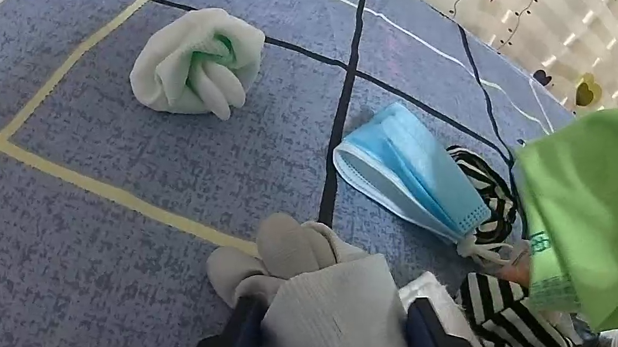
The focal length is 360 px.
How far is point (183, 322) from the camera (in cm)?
12.0
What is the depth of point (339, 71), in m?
0.244
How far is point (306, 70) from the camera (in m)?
0.229
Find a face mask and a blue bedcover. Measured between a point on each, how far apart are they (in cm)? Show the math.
Face mask: at (409, 174), depth ≈ 18.4 cm
Blue bedcover: at (70, 244), depth ≈ 11.1 cm
Offset in the image plane ≈ 14.5 cm
Depth offset = 18.4 - 11.1 = 7.3 cm
Straight-line distance = sqrt(offset in the image plane^2 + depth offset^2) = sqrt(14.5^2 + 7.3^2) = 16.2 cm
